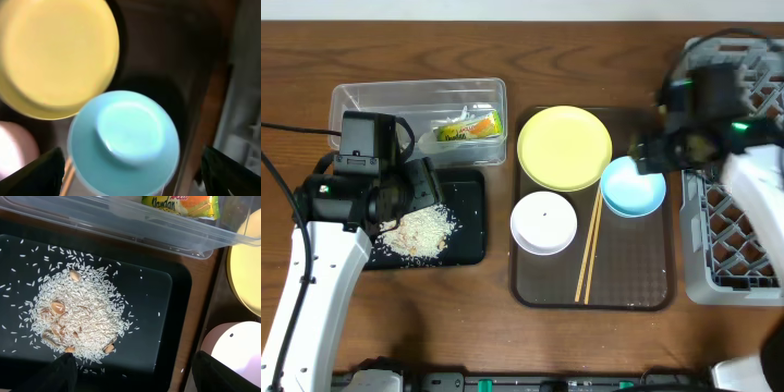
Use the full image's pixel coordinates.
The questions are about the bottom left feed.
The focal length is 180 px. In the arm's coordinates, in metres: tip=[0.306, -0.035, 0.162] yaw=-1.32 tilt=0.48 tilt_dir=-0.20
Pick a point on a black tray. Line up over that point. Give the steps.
Black tray: at (165, 308)
Where the gripper would land: (105, 317)
Gap right in the image ≈ 0.090 m
Gap up in the image ≈ 0.012 m
Image right, in the arm's axes = (cos(yaw), sin(yaw)) = (cos(-1.32), sin(-1.32)) = (0.248, -0.969)
Image up, in the arm's axes = (-sin(yaw), cos(yaw)) = (0.969, 0.248)
Move = gap right · image right + gap up · image up = 0.090 · (0.248, -0.969) + 0.012 · (0.969, 0.248) = (0.034, -0.084) m
Goal = tip + move = (0.306, -0.035) + (0.034, -0.084) = (0.340, -0.119) m
Distance to move = √(0.034² + (-0.084)²) = 0.091 m
Already lined up (within 0.02 m)? 0.091 ≥ 0.02, so no
